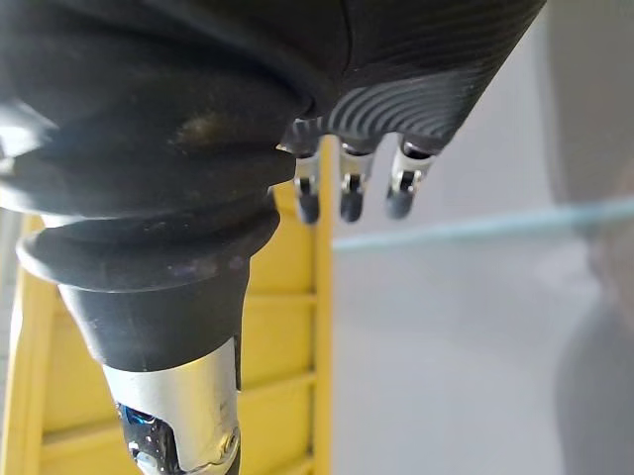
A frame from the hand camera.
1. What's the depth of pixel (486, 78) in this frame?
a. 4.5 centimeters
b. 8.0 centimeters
b
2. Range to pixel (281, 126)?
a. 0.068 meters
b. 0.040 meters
a
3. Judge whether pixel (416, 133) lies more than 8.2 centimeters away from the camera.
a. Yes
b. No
a
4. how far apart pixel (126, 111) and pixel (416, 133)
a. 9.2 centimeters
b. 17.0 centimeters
a
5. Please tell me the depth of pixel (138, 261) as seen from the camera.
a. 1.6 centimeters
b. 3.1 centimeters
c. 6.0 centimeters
c
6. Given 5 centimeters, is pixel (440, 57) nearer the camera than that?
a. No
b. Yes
a
